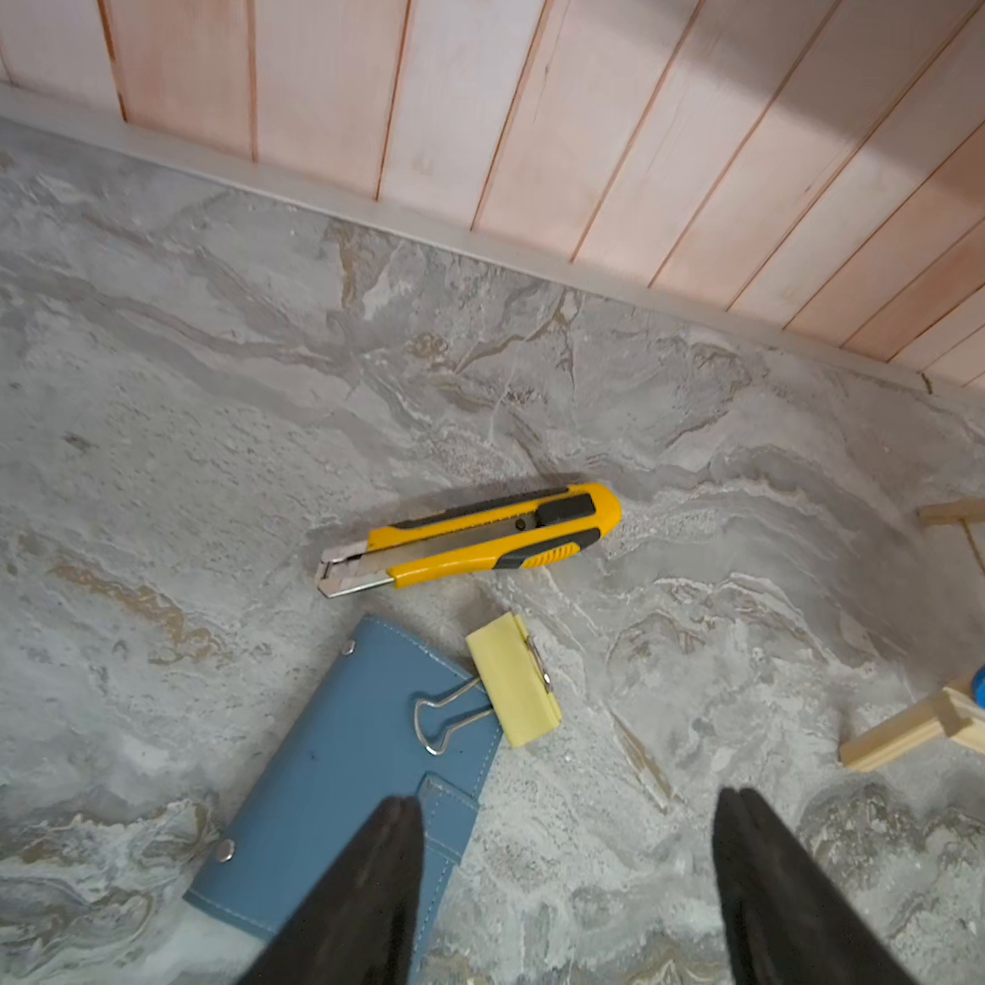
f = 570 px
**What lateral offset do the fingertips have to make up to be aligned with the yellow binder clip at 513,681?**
Left: 0.024 meters.

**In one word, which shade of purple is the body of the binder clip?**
Yellow

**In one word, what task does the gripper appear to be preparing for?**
Grasping

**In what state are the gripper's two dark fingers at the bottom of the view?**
Open, spread apart

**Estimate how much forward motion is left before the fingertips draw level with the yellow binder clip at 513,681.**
0.123 meters.

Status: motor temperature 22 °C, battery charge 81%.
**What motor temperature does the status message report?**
The reported motor temperature is 22 °C.

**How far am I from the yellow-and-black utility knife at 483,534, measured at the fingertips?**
0.188 meters.

